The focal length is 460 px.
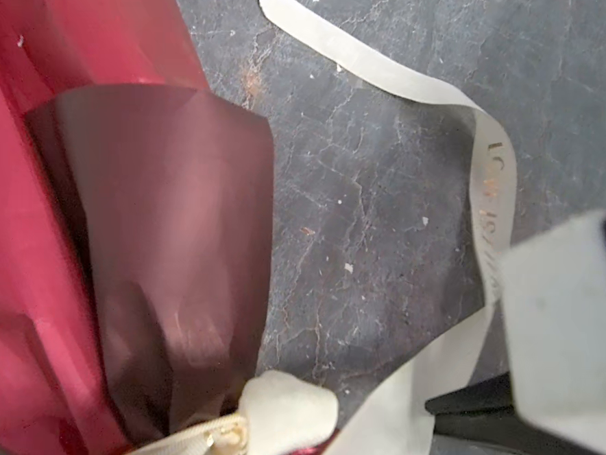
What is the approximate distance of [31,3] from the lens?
0.435ft

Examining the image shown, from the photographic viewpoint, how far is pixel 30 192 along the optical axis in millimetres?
124

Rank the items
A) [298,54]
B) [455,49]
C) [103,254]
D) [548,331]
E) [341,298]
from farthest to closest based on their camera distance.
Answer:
1. [455,49]
2. [298,54]
3. [341,298]
4. [103,254]
5. [548,331]

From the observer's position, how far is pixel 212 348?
0.125m

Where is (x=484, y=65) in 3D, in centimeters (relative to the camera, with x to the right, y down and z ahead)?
(11.3, -9.6, 31.5)

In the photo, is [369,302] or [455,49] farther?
[455,49]

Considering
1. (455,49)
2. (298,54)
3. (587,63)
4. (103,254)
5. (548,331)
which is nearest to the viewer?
(548,331)

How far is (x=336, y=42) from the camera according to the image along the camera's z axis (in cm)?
27.7

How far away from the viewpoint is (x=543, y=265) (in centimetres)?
8.7

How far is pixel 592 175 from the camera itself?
30.8 centimetres

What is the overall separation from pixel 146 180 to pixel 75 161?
0.022 meters

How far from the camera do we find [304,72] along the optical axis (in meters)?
0.259

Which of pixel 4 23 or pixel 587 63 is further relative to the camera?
pixel 587 63

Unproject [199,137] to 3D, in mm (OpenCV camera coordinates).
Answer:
(-30, -24, 129)

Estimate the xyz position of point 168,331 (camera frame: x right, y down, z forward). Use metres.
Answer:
(-0.036, 0.026, 0.118)

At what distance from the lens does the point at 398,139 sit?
10.39 inches

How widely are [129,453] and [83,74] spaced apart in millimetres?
103

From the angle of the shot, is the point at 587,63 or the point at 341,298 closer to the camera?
the point at 341,298

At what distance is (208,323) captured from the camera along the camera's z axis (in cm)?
12.5

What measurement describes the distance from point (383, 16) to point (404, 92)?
0.055 m

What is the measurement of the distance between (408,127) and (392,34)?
6.4cm

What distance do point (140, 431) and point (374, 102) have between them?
206 mm
